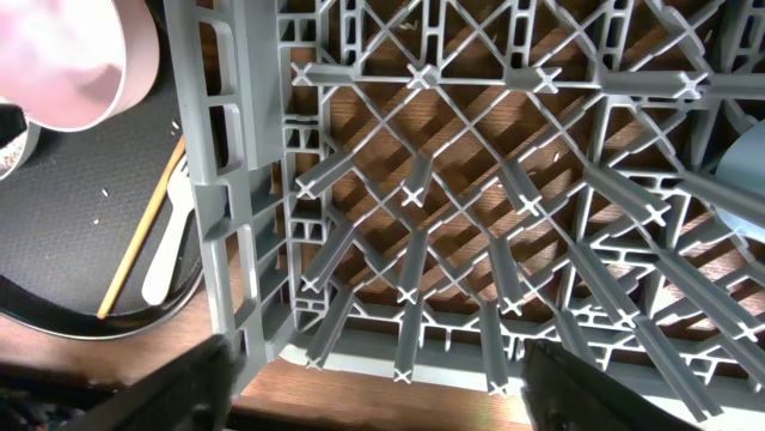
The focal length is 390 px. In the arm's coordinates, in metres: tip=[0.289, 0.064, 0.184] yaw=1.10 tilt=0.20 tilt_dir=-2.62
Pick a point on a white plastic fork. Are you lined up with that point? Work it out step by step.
White plastic fork: at (155, 289)
Where the gripper would land: (427, 181)
Gap right in the image ≈ -0.234 m
Gap up in the image ≈ -0.108 m
Image right, in the arm's axes = (cos(yaw), sin(yaw)) = (cos(1.10), sin(1.10)) = (0.454, 0.891)
Image up, in the arm's axes = (-sin(yaw), cos(yaw)) = (-0.891, 0.454)
Move = gap right · image right + gap up · image up = -0.234 · (0.454, 0.891) + (-0.108) · (-0.891, 0.454) = (-0.010, -0.258) m
New position = tip + move = (0.289, 0.064) + (-0.010, -0.258) = (0.279, -0.194) m
Distance to move = √((-0.010)² + (-0.258)²) = 0.258 m
Lined up (within 0.02 m)? 0.258 ≥ 0.02, so no
